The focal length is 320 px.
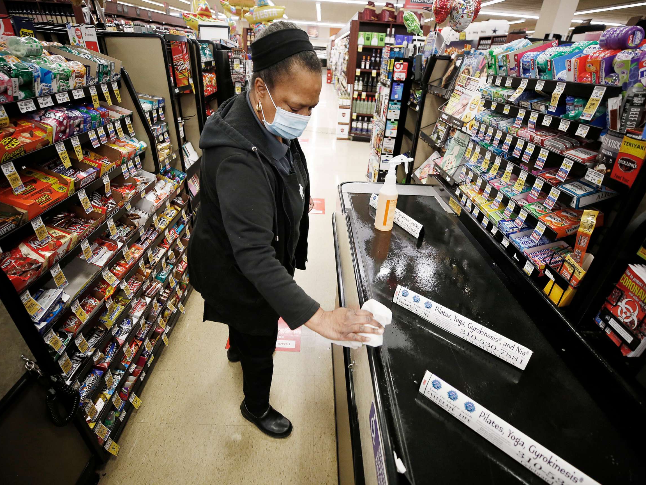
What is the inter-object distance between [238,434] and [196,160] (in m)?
2.45

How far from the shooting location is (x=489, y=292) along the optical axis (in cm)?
129

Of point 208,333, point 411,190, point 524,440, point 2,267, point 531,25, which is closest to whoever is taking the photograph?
point 524,440

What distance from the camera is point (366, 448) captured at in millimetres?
1074

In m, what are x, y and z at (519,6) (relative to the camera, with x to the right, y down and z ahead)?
(8.71, -10.42, 14.12)

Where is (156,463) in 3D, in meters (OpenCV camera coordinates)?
(-0.93, 1.24, 1.83)

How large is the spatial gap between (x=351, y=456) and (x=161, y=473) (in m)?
1.15

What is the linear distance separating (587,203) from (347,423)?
1412 millimetres

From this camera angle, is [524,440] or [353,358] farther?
[353,358]

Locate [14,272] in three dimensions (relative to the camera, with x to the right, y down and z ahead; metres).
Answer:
(-1.18, 0.12, 1.26)

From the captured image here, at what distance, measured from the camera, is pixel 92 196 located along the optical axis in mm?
1871

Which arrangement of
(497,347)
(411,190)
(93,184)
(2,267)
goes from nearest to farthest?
(497,347) < (2,267) < (93,184) < (411,190)

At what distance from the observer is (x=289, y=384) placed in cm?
231

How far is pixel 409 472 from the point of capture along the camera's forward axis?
0.73 m

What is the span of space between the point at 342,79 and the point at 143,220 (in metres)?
11.3

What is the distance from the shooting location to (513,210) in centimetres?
156

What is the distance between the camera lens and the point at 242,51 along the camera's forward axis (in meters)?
5.47

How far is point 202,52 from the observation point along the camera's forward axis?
122 inches

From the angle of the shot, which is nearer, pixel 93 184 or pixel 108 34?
pixel 93 184

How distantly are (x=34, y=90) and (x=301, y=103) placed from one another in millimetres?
1188

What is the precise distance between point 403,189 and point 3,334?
2.08 meters

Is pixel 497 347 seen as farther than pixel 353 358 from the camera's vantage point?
No

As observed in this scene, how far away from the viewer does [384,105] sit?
429 centimetres
